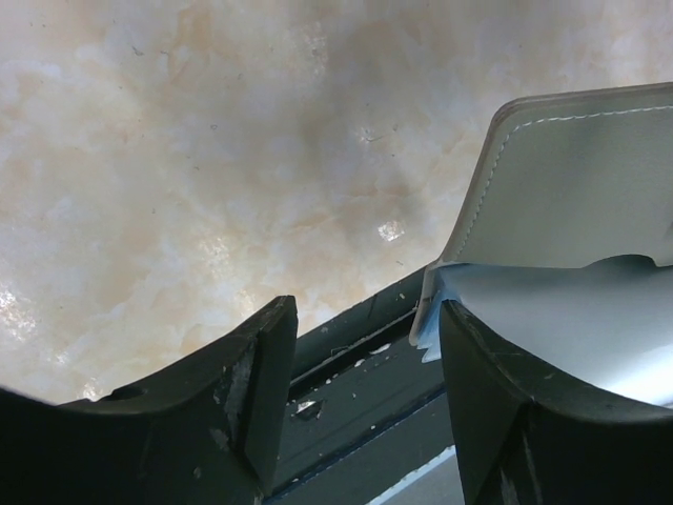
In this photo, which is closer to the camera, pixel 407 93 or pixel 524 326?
pixel 524 326

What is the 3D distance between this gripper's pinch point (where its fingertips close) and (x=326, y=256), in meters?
0.132

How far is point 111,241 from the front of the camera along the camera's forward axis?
23.7cm

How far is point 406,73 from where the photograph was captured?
10.25 inches

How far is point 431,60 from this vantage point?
26.3 cm

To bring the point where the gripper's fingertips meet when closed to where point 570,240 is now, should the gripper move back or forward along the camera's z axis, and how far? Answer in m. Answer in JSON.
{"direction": "back", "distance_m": 0.034}

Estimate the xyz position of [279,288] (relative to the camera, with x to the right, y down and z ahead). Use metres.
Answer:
(-0.034, 0.022, 0.275)

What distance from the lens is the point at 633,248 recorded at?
0.121m

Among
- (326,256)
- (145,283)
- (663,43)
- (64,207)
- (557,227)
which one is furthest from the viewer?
(663,43)

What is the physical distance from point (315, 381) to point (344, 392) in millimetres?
23

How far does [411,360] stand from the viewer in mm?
323

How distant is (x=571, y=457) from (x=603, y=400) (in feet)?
0.068

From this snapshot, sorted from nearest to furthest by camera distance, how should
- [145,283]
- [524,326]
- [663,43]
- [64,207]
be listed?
[524,326] → [64,207] → [145,283] → [663,43]

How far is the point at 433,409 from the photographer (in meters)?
0.341

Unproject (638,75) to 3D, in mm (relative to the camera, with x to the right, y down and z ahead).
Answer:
(222, -130, 318)

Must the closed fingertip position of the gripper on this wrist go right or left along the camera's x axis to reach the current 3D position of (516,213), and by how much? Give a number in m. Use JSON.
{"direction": "right", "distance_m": 0.032}

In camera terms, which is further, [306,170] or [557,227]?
[306,170]

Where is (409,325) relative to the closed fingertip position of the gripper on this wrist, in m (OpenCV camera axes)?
(0.043, 0.032, 0.171)

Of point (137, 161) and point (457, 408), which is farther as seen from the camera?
point (137, 161)

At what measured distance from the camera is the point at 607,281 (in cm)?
13.5

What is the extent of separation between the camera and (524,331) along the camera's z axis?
13.4cm

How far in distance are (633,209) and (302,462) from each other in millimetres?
280

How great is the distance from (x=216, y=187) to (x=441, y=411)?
23.4 centimetres

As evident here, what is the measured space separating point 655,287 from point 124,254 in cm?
23.3

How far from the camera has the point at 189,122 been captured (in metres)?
0.232

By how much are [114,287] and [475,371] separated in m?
0.207

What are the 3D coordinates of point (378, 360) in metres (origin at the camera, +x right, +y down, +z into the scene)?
(0.029, 0.075, 0.314)
